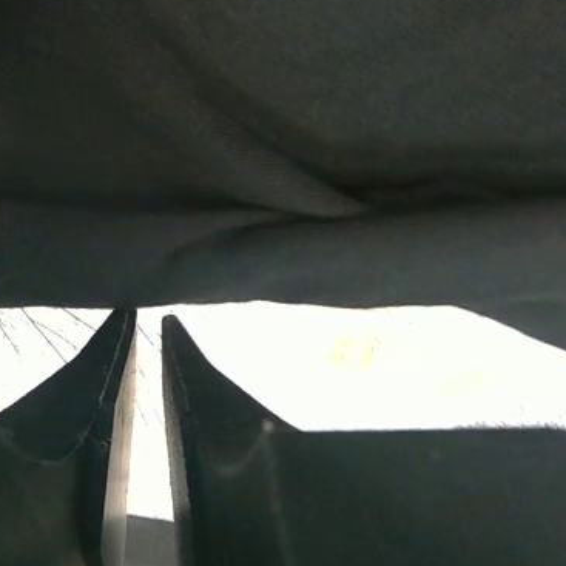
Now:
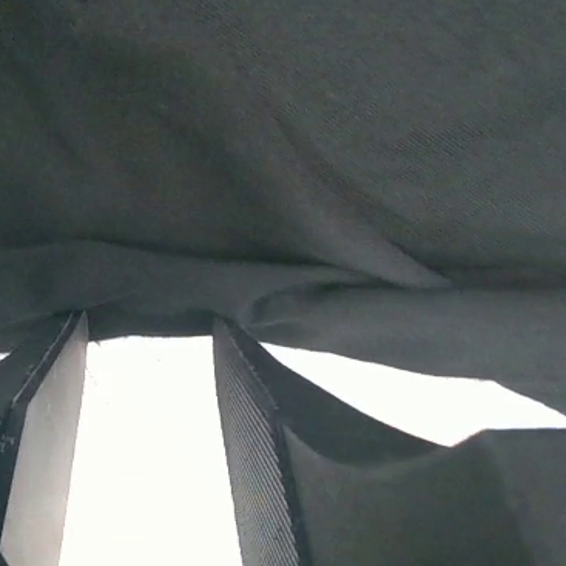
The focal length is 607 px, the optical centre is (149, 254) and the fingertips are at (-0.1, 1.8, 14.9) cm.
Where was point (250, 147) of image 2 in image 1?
[138, 82]
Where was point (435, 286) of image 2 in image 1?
[354, 214]
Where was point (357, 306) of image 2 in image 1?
[275, 247]
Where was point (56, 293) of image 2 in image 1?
out of view
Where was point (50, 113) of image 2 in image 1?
out of view
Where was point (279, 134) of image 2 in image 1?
[173, 64]
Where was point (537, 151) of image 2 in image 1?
[457, 59]
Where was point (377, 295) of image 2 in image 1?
[295, 232]
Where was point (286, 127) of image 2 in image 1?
[183, 54]
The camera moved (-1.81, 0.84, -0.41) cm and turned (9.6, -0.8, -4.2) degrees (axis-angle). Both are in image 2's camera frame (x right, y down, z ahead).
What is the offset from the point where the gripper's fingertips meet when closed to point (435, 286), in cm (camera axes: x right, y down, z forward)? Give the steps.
Match in image 1: (354, 214)
Lens distortion: small
Without the rotation = (354, 214) rotated by (-9.6, 0.8, 4.2) degrees = (363, 332)
Parallax in x = 363 − 435 = -72 px
Pixels from centre = 363 − 149 = 214 px
Depth = (focal length × move right − pixels from centre × move ahead) ÷ parallax = (607 × (-1.81) − 214 × (-0.41)) ÷ (-72) = (-1098.67 − (-87.74)) ÷ (-72) = -1010.93 ÷ (-72) = 14.0 cm
Right of the camera = (x − centre x) × depth ÷ focal length = (435 − 149) × 14.0 ÷ 607 = 6.6 cm
Down from the camera = (y − centre y) × depth ÷ focal length = (286 − 254) × 14.0 ÷ 607 = 0.7 cm
From the fingertips = (right, down, depth) − fingertips = (6.6, 0.7, 14.0) − (-0.1, 1.8, 14.9) = (6.7, -1.1, -0.9) cm
Would closing now pinch that exact spot? no
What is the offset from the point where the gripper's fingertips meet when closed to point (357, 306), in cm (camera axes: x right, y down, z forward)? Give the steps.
Match in image 1: (275, 247)
Lens distortion: small
Without the rotation = (275, 247) rotated by (-9.6, 0.8, 4.2) degrees = (282, 359)
Parallax in x = 282 − 357 = -75 px
Pixels from centre = 282 − 149 = 133 px
Depth = (focal length × move right − pixels from centre × move ahead) ÷ parallax = (607 × (-1.81) − 133 × (-0.41)) ÷ (-75) = (-1098.67 − (-54.53)) ÷ (-75) = -1044.14 ÷ (-75) = 13.9 cm
Right of the camera = (x − centre x) × depth ÷ focal length = (357 − 149) × 13.9 ÷ 607 = 4.8 cm
Down from the camera = (y − centre y) × depth ÷ focal length = (306 − 254) × 13.9 ÷ 607 = 1.2 cm
From the fingertips = (right, down, depth) − fingertips = (4.8, 1.2, 13.9) − (-0.1, 1.8, 14.9) = (4.9, -0.6, -1.0) cm
Would closing now pinch that exact spot? maybe
